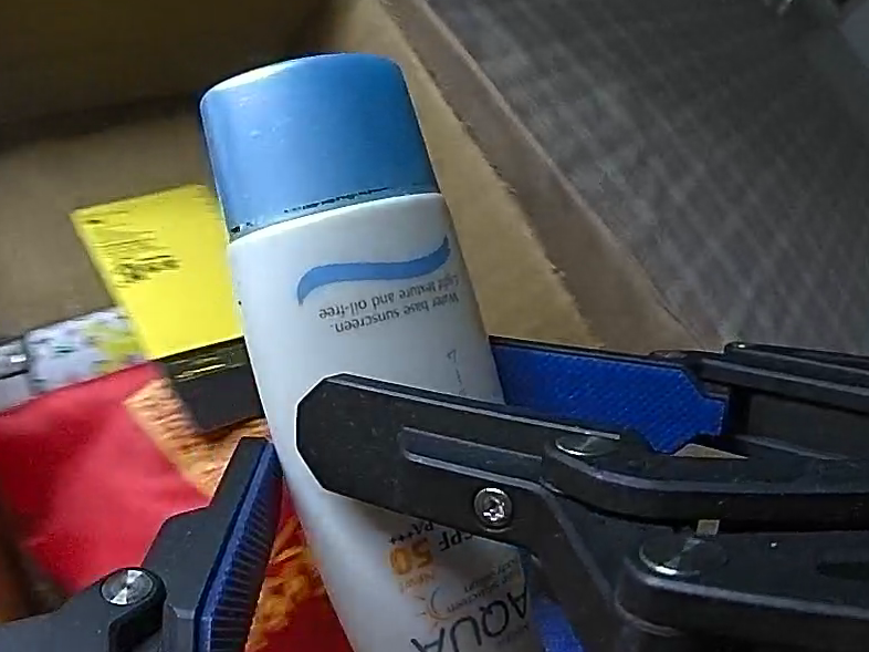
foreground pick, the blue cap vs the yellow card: the blue cap
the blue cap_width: 0.038 m
